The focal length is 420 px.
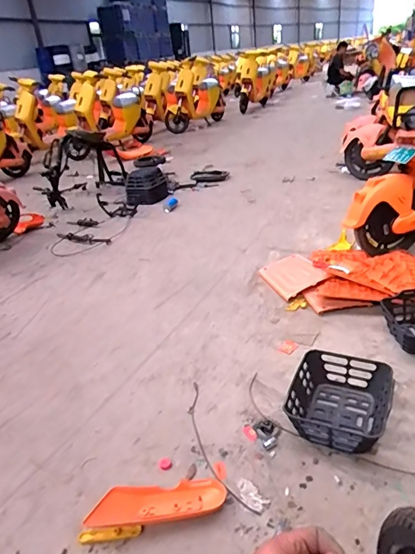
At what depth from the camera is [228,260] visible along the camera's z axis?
8.509 feet

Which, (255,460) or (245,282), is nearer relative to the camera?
(255,460)

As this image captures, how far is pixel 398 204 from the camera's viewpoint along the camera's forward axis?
224.0 cm

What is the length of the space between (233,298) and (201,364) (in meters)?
0.511

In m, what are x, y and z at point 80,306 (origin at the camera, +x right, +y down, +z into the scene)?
(-0.648, 0.149, 2.169)

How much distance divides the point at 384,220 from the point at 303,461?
149.8cm

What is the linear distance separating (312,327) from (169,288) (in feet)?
2.765

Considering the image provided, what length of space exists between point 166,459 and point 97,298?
117.4cm

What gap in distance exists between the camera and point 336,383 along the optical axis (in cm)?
148.6

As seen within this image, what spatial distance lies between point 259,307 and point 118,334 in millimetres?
679

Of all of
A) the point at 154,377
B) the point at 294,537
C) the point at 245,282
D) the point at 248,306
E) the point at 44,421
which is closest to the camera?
the point at 294,537

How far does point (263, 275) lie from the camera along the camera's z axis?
2319 millimetres

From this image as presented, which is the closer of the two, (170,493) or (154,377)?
(170,493)

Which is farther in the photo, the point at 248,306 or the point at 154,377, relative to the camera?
the point at 248,306

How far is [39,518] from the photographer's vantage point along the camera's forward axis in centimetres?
113.0

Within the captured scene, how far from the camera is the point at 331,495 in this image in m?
1.121

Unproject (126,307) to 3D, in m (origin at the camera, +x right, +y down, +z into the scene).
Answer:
(-0.418, 0.158, 2.171)

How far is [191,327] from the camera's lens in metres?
1.927

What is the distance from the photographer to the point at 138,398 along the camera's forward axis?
5.024 feet

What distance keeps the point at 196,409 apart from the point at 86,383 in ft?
1.481

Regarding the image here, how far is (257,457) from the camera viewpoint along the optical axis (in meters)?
1.249

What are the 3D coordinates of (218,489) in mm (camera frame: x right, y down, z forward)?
(29, 561, 1115)

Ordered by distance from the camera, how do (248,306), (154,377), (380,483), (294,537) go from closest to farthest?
(294,537) → (380,483) → (154,377) → (248,306)
